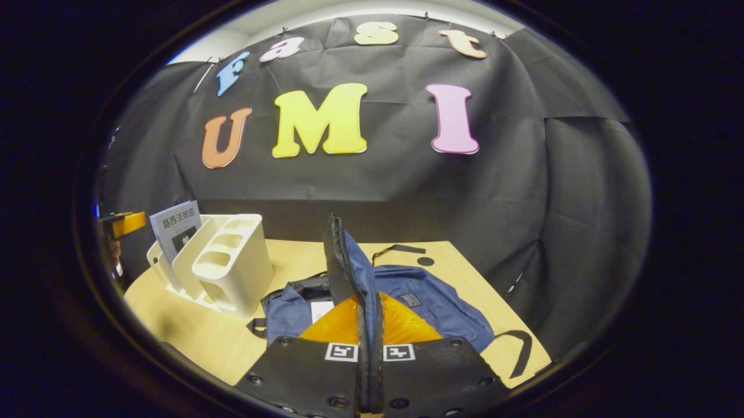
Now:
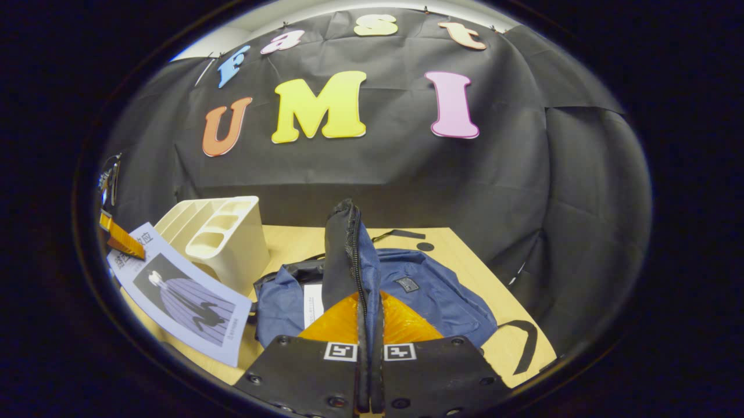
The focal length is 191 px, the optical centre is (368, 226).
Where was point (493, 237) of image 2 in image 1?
[492, 250]
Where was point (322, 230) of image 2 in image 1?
[321, 245]
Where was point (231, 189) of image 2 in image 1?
[232, 203]
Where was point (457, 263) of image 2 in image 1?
[457, 278]
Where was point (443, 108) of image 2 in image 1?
[443, 122]
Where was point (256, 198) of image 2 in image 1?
[259, 217]
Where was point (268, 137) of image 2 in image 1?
[268, 151]
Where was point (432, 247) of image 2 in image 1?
[432, 262]
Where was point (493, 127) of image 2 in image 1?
[492, 140]
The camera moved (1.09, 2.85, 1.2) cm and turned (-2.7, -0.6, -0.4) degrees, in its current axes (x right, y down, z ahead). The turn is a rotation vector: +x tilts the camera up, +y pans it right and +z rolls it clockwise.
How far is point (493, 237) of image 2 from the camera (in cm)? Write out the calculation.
Same point in image 1: (492, 250)
Lens distortion: too large to triangulate
Depth ≈ 61.2 cm
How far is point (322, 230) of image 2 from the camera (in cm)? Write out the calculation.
Same point in image 1: (321, 245)
Lens distortion: small
With the camera's turn undone = (321, 245) rotated by (2.7, 0.6, 0.4) degrees = (323, 236)
Disparity in y = 236 − 230 = 6 px, too small to triangulate
Depth ≈ 67.8 cm
